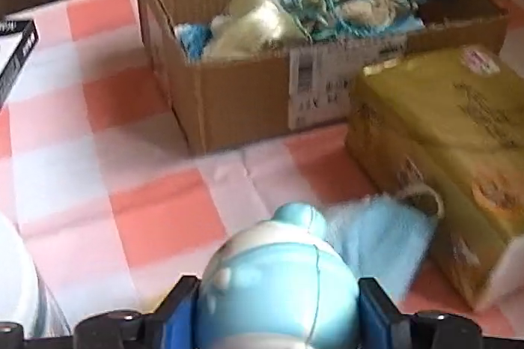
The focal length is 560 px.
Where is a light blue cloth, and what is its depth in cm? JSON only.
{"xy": [382, 243], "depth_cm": 25.3}
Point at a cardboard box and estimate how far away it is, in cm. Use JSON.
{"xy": [241, 96], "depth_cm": 30.7}
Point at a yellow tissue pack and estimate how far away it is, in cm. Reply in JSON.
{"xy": [480, 164], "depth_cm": 25.1}
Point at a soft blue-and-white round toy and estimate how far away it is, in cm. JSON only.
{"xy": [275, 320], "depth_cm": 12.0}
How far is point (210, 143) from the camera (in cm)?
32.6
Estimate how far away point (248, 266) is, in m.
0.129
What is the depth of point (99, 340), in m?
0.089
